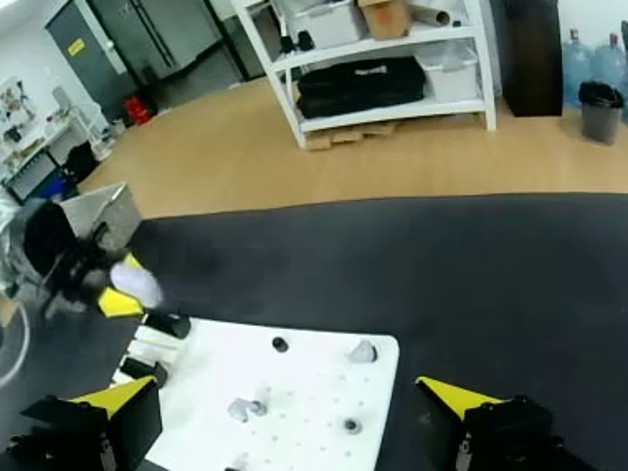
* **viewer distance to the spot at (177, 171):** 2.59 m
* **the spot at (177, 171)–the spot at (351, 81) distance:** 1.52 m
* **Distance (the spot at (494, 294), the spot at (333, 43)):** 1.69 m
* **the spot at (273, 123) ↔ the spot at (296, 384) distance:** 2.52 m
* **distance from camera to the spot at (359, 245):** 0.36 m
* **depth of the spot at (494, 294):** 0.27 m
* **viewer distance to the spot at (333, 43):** 1.60 m
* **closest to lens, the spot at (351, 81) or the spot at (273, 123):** the spot at (351, 81)
